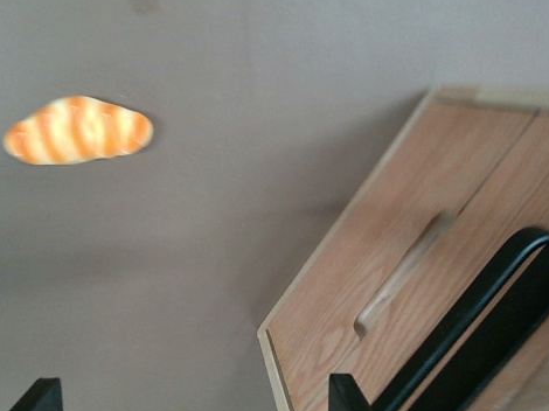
sideways move to the handle located at x=505, y=305 (inches):
right: 6.8
pre-approach fingertip alignment for the top drawer located at x=505, y=280 (inches):
right: 6.5, then up: 0.1
TCP approach offset of the top drawer located at x=505, y=280 (inches):
3.4
the handle located at x=505, y=305 forward separation from the fingertips along the gripper's axis (inches):
3.6
